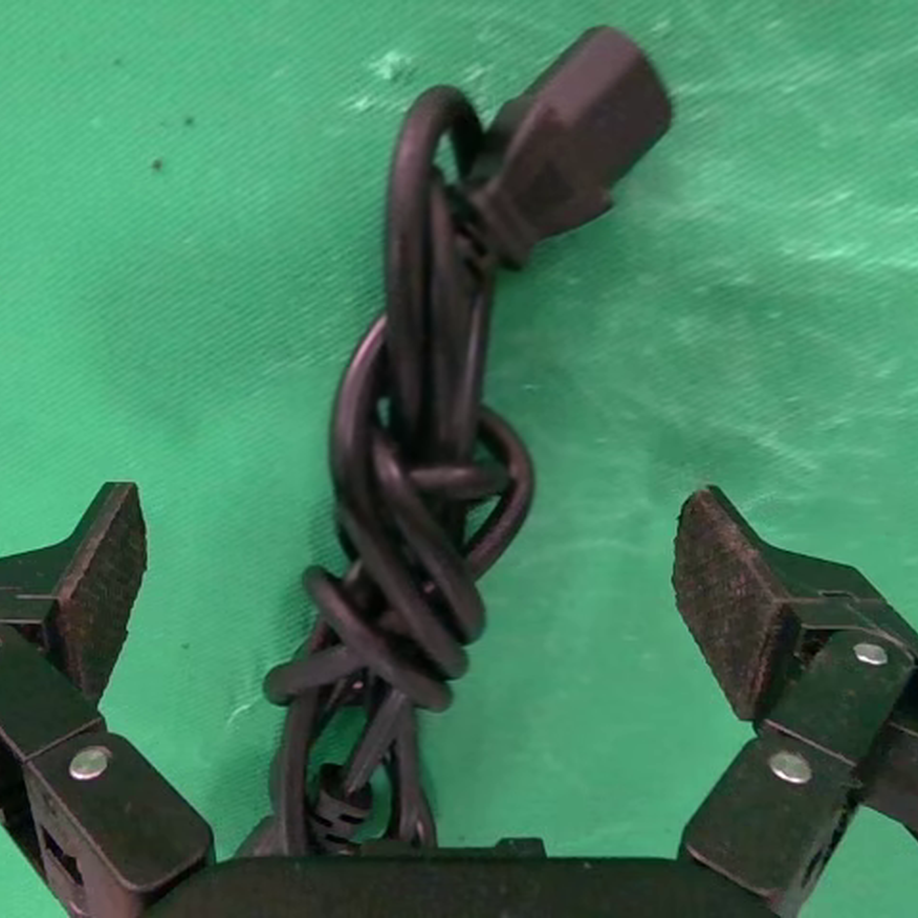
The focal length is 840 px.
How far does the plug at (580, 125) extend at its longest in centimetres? ~3.9 centimetres.
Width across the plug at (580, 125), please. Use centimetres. ~2.5 centimetres.
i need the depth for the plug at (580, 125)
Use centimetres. ~13.8 centimetres.
